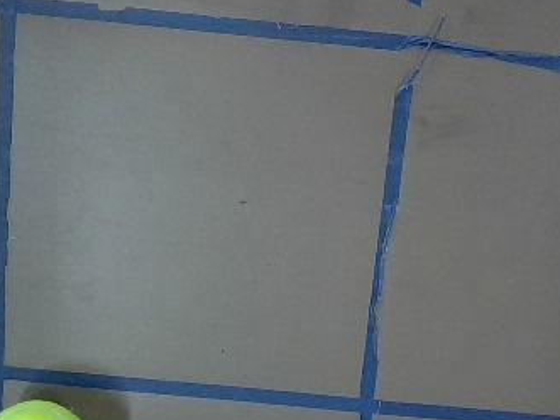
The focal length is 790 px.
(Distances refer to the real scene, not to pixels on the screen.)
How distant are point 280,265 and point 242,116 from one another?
98 millimetres

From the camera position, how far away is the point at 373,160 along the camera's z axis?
48.6cm

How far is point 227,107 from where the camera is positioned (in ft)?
1.594

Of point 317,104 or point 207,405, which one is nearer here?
point 317,104

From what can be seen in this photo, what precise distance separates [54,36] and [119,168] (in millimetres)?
88

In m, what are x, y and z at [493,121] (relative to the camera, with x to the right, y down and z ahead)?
(0.132, -0.055, 0.476)

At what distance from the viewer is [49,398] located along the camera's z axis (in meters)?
0.534

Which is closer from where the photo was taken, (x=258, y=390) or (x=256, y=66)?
(x=256, y=66)

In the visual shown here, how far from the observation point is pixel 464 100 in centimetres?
47.4

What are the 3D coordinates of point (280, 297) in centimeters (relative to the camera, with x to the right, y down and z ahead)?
(0.0, 5.6, 51.0)

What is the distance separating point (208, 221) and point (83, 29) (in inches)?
5.48

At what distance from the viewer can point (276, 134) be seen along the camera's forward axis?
1.598 feet

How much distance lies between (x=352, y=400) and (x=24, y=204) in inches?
9.65

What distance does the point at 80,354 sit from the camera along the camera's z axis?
0.527 m

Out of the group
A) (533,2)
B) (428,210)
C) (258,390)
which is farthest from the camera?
(258,390)

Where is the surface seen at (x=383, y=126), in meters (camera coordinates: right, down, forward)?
(0.064, -0.052, 0.481)

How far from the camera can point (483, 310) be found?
502mm

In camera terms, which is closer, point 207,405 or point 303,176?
point 303,176

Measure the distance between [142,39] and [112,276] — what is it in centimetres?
15.1

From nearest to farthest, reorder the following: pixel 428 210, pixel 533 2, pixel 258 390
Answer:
pixel 533 2 < pixel 428 210 < pixel 258 390

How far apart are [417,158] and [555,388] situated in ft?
0.589

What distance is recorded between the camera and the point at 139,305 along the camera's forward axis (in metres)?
0.517

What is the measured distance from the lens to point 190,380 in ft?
1.726
